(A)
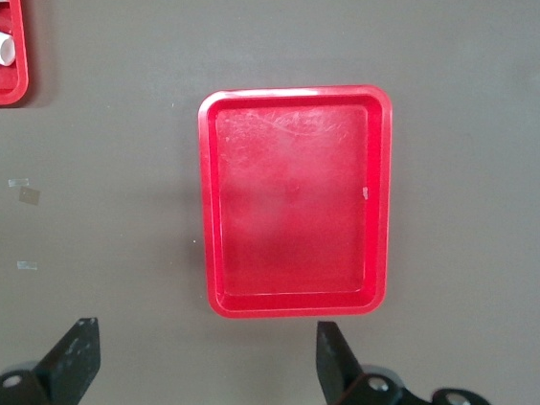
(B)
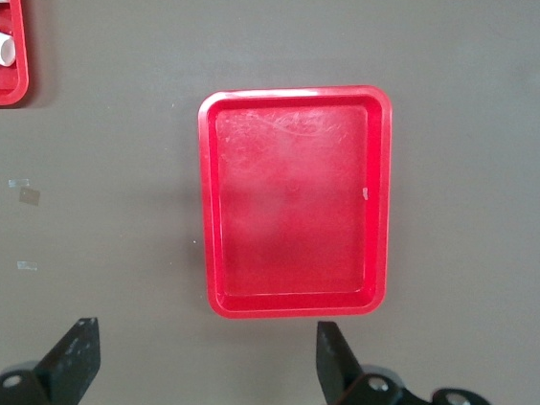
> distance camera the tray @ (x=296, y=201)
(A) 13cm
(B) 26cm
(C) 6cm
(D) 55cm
D
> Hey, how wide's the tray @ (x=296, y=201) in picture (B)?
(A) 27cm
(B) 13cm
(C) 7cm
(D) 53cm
A
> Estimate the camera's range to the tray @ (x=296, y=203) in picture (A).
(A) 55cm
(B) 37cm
A
